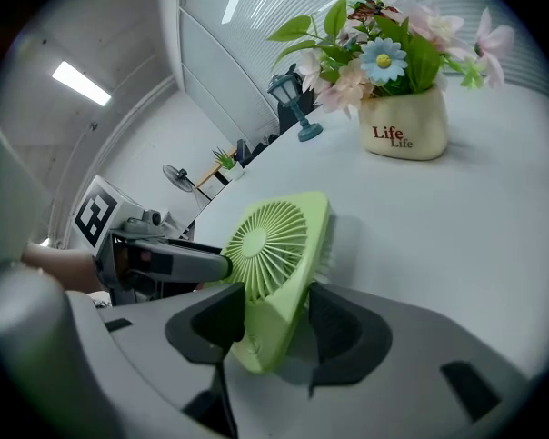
* **viewer distance to the fan at (274, 250):** 125 millimetres.
* **viewer distance to pixel (151, 231):** 133 millimetres.
* **viewer distance to pixel (296, 105):** 294 millimetres.
* **viewer distance to pixel (164, 117):** 2114 millimetres.
* **viewer distance to pixel (152, 214):** 143 millimetres.
* **viewer distance to pixel (345, 184):** 166 millimetres.
* **sensor-to-pixel (401, 207) distance:** 104 millimetres.
* **camera-to-pixel (355, 282) distance:** 96 millimetres.
